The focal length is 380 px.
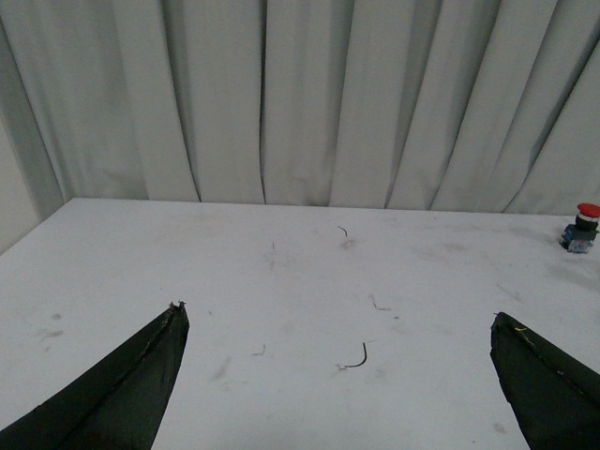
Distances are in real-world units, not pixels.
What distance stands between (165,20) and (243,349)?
1.499ft

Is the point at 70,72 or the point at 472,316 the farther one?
the point at 70,72

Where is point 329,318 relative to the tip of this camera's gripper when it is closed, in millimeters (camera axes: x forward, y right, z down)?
(361, 28, 87)

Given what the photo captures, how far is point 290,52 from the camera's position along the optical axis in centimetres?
53.2

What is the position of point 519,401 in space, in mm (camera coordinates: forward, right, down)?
(88, 52, 41)

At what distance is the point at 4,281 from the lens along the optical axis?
504mm

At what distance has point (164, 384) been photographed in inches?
3.43

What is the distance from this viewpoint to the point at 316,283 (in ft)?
1.712

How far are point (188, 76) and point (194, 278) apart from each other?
303 millimetres

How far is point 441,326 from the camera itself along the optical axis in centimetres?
45.7

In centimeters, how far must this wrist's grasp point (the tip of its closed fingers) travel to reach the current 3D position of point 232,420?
29.6

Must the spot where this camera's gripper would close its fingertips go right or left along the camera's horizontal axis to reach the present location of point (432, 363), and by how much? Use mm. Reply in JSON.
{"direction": "right", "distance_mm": 137}

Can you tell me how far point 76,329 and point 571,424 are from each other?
1.587 feet

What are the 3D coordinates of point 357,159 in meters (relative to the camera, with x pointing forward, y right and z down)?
(0.635, 0.098, -0.120)

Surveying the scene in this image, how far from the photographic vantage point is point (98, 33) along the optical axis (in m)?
0.532

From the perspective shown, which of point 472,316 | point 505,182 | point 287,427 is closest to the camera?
point 287,427

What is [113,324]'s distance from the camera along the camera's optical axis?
442 millimetres

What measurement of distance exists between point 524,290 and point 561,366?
521mm

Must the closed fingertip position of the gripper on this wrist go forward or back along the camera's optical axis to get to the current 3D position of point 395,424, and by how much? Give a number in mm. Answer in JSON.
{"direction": "forward", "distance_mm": 245}

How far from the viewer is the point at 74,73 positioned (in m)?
0.563

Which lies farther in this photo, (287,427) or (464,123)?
(464,123)

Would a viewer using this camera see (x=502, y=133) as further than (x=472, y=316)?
Yes

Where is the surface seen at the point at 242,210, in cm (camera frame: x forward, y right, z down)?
(69.3, -10.6, -3.7)

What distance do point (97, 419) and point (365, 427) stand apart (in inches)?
13.01

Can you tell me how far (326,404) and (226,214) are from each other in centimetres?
40.8

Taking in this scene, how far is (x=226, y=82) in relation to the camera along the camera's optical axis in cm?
56.0

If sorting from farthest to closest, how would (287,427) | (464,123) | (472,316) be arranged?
1. (464,123)
2. (472,316)
3. (287,427)
